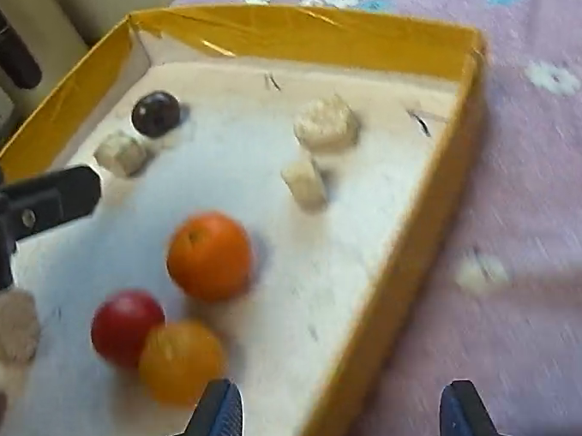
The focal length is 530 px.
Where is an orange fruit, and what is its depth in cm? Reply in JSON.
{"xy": [207, 251], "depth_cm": 19.7}
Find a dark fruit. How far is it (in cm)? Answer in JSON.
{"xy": [155, 116], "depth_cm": 27.0}
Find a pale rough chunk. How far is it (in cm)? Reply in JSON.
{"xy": [3, 328], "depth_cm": 20.1}
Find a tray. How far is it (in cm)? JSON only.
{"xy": [321, 313], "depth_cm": 20.0}
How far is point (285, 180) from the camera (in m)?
0.219
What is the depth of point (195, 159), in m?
0.263
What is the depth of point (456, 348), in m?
0.179
